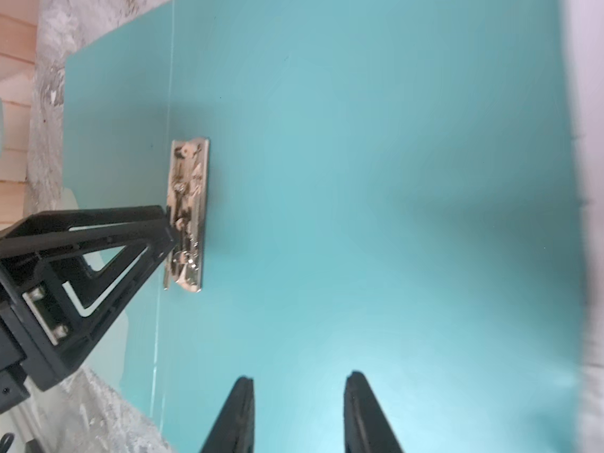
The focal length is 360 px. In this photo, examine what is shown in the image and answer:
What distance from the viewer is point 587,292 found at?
11.9cm

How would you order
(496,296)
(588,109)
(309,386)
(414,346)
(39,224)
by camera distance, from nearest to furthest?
(588,109), (496,296), (414,346), (309,386), (39,224)

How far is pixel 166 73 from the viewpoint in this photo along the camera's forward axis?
10.65 inches

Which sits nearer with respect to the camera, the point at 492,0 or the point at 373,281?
the point at 492,0

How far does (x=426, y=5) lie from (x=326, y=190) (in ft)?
0.289

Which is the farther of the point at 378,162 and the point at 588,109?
the point at 378,162

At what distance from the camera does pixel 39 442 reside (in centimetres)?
46.6

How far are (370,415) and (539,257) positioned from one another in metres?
0.086

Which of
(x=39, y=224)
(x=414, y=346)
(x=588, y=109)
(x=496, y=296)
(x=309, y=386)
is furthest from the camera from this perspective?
(x=39, y=224)

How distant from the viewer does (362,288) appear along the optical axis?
0.555 feet

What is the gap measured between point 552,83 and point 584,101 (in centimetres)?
1.1

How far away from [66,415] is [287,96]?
1.394 feet

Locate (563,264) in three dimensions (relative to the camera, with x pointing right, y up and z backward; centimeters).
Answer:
(8.6, -1.1, -12.2)

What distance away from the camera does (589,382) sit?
0.393 ft

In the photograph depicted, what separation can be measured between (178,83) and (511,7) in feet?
0.717

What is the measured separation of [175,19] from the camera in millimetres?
262

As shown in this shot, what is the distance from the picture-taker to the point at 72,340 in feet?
0.567

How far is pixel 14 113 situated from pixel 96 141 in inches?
13.36

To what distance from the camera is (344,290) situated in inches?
6.90

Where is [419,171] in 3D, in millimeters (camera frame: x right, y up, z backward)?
(49, 22, -150)

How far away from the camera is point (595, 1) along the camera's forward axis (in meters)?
0.111

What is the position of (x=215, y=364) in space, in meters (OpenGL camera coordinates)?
(-0.057, -0.083, -0.238)
